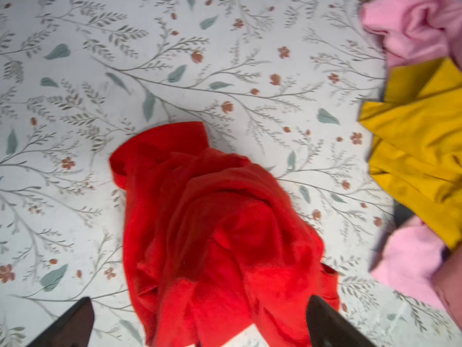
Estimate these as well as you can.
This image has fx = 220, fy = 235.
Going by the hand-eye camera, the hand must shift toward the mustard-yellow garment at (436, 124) up.
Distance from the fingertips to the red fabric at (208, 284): 94 millimetres.
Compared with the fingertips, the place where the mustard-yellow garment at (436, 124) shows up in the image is higher.
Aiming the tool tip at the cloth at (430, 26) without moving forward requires 303 millimetres to the right and 135 millimetres up.
